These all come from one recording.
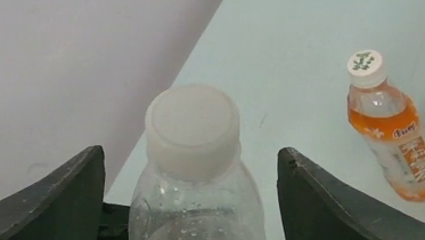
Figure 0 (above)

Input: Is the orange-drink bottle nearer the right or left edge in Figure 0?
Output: Right
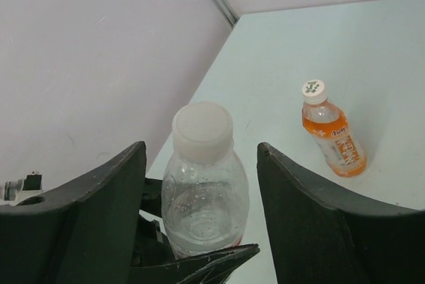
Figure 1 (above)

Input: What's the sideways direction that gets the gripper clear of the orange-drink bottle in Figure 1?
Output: Left
